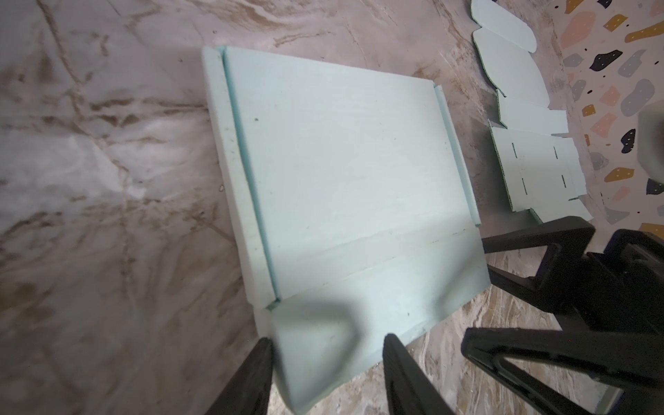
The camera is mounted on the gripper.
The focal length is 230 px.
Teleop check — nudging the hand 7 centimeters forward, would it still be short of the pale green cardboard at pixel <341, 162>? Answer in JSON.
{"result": false}
